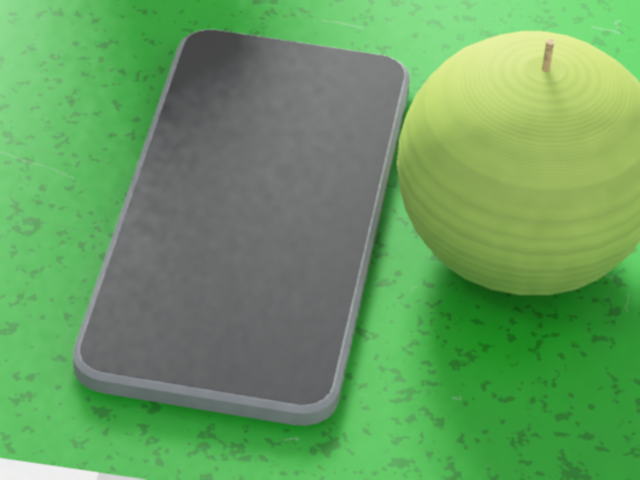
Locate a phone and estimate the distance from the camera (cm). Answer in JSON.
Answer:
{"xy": [247, 230], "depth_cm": 68.5}

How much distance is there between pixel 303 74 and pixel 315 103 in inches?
0.57

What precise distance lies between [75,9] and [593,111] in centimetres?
20.8

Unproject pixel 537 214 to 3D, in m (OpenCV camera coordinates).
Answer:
(0.060, -0.007, 0.635)

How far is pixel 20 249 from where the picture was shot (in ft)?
2.251

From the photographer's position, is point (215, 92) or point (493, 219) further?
point (215, 92)

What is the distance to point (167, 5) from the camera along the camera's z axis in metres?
0.772

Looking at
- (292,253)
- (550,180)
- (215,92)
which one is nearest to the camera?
(550,180)

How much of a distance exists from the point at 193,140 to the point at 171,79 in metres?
0.030

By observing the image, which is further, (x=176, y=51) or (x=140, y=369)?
(x=176, y=51)

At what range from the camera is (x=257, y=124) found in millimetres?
719

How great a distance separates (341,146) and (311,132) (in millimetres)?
11

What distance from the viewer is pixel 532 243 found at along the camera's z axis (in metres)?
0.640

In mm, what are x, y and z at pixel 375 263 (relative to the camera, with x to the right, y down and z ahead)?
(17, 7, 689)

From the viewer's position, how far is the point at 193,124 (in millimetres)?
717

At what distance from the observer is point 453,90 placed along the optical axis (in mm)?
649

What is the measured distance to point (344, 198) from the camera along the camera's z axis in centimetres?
69.7

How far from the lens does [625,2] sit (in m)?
0.785
